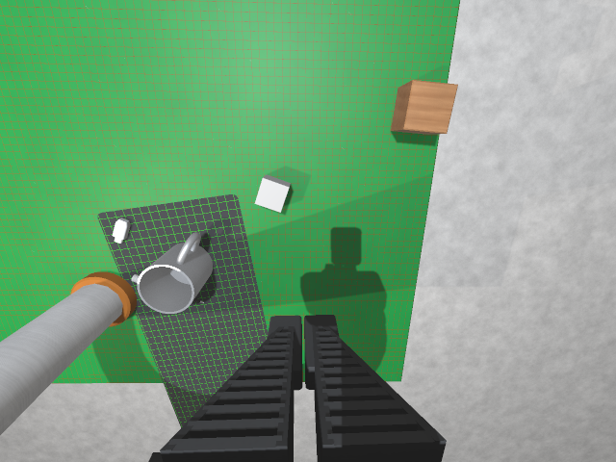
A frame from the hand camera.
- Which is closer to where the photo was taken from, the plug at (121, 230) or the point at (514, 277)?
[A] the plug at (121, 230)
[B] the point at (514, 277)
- [A]
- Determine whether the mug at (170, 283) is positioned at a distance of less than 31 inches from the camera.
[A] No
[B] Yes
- [B]
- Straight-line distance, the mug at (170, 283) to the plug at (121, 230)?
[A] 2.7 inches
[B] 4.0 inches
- [B]
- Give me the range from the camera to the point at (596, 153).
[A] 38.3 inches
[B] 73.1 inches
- [A]
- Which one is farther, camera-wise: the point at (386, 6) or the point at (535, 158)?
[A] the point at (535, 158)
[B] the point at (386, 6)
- [A]
